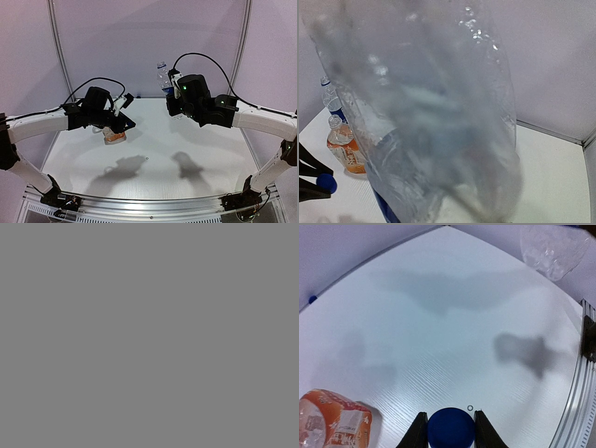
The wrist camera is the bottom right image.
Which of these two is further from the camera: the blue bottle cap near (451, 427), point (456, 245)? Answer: Point (456, 245)
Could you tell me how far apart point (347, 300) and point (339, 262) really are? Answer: Approx. 5.6 inches
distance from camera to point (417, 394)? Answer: Approx. 11.0 inches
